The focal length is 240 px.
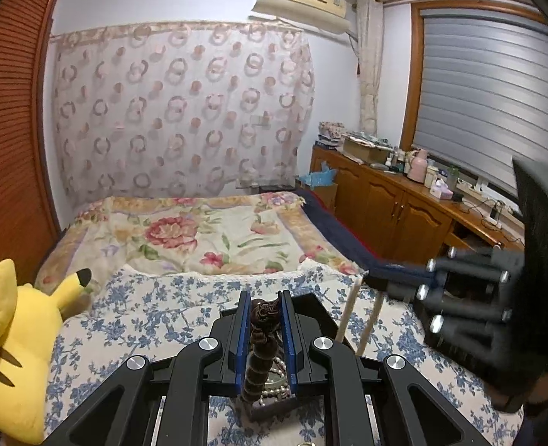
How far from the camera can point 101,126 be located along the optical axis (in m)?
1.420

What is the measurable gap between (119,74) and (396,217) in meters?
2.315

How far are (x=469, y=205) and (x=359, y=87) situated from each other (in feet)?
4.690

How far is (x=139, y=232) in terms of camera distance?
3.203 feet

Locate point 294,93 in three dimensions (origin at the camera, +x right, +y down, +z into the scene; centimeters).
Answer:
(19.4, -117.7, 192.4)

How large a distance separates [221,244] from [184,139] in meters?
1.232

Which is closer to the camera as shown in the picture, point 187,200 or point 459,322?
point 459,322

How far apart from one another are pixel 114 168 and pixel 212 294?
162.4 centimetres

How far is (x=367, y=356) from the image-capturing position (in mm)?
275

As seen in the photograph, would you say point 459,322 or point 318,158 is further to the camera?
point 318,158

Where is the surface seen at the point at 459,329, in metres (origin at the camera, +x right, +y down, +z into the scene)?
(0.102, 0.055, 0.089)

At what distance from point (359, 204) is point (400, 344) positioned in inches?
61.78

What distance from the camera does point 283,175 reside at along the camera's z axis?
224.6 centimetres

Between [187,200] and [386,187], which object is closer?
[187,200]

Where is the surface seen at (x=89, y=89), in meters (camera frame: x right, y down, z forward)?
(-1.435, -1.097, 1.230)

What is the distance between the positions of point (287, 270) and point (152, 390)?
0.819 meters

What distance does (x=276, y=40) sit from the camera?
5.353 feet

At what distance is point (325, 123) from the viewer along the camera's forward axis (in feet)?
7.133

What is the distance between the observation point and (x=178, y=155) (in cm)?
182.7

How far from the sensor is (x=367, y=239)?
1711 millimetres

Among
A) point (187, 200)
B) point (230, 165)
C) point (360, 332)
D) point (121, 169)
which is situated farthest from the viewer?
point (230, 165)

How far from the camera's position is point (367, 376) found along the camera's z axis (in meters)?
0.063

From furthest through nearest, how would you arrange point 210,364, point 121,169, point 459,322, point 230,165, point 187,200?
1. point 230,165
2. point 121,169
3. point 187,200
4. point 459,322
5. point 210,364
